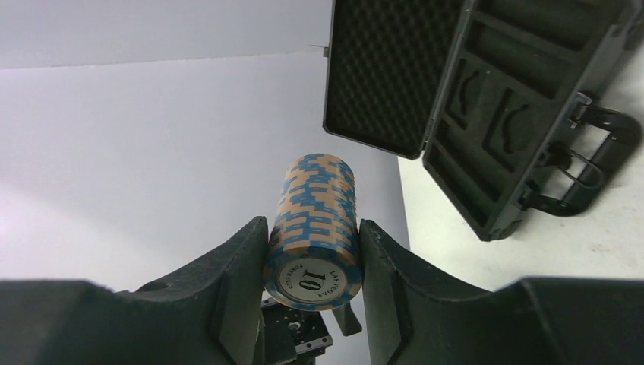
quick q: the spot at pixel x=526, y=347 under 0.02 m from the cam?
no

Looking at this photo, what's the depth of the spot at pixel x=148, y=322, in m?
0.048

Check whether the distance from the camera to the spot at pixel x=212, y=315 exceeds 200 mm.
no

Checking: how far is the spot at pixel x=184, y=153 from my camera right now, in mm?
779

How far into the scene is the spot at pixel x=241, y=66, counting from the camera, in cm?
82.6

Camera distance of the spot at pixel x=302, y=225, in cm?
12.9

